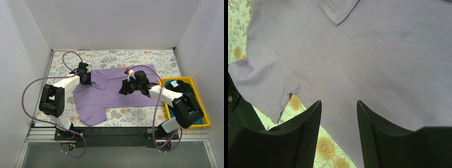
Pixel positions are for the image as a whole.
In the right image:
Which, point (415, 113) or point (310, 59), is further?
point (310, 59)

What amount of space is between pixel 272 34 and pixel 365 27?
0.221 metres

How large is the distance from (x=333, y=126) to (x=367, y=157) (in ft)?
0.499

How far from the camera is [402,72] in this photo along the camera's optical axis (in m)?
0.188

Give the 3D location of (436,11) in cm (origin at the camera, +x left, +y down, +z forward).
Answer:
(-12.0, -9.3, 16.9)

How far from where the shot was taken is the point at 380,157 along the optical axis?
62 millimetres

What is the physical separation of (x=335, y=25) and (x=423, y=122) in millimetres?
200

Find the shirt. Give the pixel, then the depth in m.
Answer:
[368, 53], 0.210 m

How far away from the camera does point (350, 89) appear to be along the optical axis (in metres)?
0.224

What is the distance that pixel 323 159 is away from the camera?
24.8 cm

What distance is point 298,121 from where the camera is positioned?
3.51 inches

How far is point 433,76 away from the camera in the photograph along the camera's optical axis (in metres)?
0.171

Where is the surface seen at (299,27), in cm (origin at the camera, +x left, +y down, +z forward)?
(8.1, -11.7, 27.5)

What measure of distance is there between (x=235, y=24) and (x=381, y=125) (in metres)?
0.487

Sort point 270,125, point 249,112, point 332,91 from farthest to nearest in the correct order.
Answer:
point 249,112
point 270,125
point 332,91

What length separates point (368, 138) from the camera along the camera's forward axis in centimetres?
8.8

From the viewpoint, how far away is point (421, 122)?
17.8 cm

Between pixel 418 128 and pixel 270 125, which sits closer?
pixel 418 128
